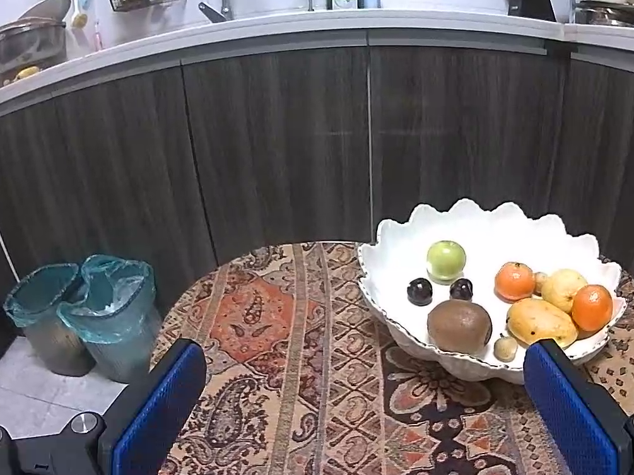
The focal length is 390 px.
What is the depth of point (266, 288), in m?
0.46
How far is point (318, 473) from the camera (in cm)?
25.0
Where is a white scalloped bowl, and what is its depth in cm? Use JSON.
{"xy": [502, 221], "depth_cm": 49.0}
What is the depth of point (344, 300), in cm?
43.9
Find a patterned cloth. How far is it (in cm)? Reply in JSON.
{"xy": [306, 409], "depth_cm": 30.5}
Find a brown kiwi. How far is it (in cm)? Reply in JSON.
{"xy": [459, 327], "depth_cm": 32.8}
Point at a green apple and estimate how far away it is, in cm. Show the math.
Position in the image: (445, 260)
Opposite edges: (446, 240), (446, 284)
Apparent span = 284 - 240 = 44 px
Actual span: about 5.2 cm
Distance from the camera = focal length * actual span / apparent span = 390 * 5.2 / 44 = 46.1 cm
